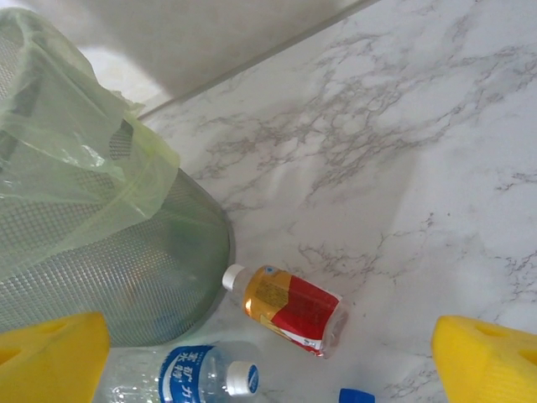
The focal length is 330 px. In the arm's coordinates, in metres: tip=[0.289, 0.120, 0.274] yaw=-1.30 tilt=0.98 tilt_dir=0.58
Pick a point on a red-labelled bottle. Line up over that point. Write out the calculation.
Red-labelled bottle: pixel (294, 310)
Going straight down, the gripper lands at: (387, 364)
Offset right in the image ≈ -0.067 m
Offset up in the image ≈ 0.042 m
Image right, in the arm's axes = (cos(yaw), sin(yaw)) = (cos(-1.30), sin(-1.30)) = (0.267, -0.964)
Image up, in the arm's axes = (-sin(yaw), cos(yaw)) = (0.964, 0.267)
Move = offset right × image right + offset up × image up = -0.067 × (0.267, -0.964) + 0.042 × (0.964, 0.267) = (0.023, 0.076) m
Goal = tip + move = (0.289, 0.120) + (0.023, 0.076) = (0.312, 0.196) m
Length of the move = √(0.023² + 0.076²) = 0.079 m
Lined up already (within 0.02 m)? 0.079 ≥ 0.02, so no
